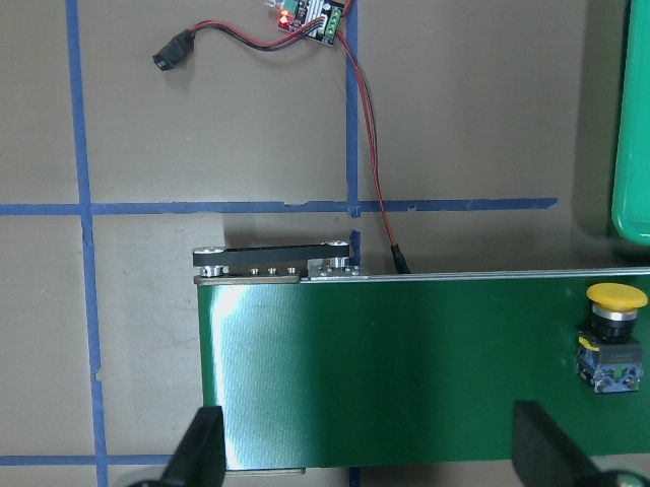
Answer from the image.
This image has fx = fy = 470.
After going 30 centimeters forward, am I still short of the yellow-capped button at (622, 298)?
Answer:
no
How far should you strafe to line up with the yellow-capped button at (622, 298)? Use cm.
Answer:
In the left-right direction, the yellow-capped button at (622, 298) is displaced from the claw by 20.5 centimeters right.
